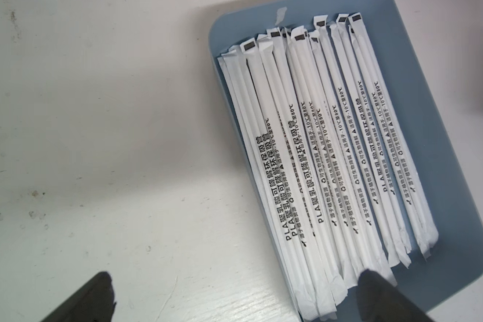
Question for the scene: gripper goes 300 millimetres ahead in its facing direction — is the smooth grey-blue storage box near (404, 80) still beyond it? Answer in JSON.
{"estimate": false}
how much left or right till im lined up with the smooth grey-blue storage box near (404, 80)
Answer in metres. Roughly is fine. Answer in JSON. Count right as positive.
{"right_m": 0.16}
